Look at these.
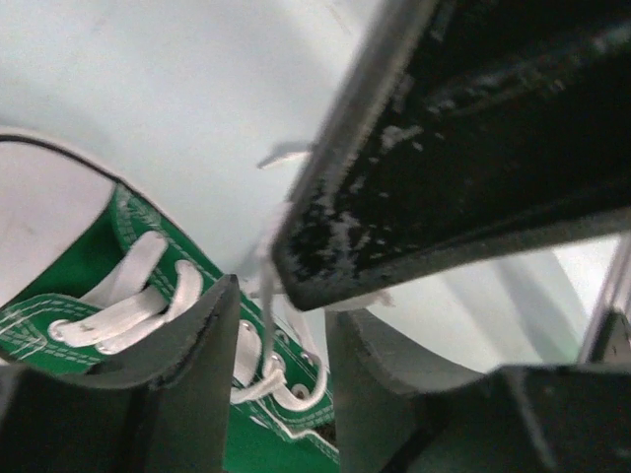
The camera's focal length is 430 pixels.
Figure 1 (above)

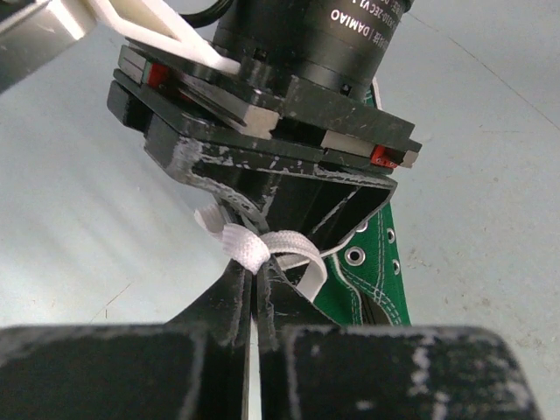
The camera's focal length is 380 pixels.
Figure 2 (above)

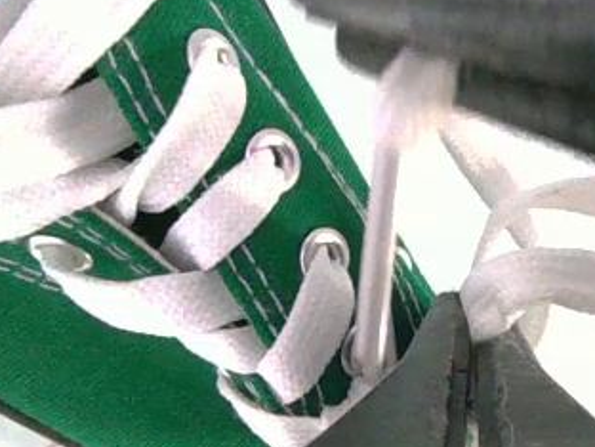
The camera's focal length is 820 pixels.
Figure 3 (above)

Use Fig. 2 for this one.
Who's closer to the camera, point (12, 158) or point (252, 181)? point (252, 181)
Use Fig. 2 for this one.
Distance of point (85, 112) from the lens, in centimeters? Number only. 25.7
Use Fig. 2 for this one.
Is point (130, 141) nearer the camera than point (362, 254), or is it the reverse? point (362, 254)
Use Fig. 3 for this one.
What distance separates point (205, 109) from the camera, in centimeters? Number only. 12.1
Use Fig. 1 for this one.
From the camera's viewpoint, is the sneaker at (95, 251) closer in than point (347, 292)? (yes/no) no
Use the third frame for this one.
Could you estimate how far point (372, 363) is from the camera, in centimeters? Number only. 13.3
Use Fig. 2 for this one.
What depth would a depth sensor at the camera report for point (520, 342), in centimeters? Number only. 24.9
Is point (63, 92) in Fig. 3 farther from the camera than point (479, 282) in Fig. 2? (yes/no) no
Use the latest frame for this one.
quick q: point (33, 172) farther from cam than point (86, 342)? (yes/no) no
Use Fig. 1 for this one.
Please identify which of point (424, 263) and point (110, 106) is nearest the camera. point (424, 263)
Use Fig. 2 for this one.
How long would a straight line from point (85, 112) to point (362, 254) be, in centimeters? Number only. 21.1
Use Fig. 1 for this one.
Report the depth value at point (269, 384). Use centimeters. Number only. 16.0
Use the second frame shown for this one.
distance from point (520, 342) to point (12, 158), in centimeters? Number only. 36.5
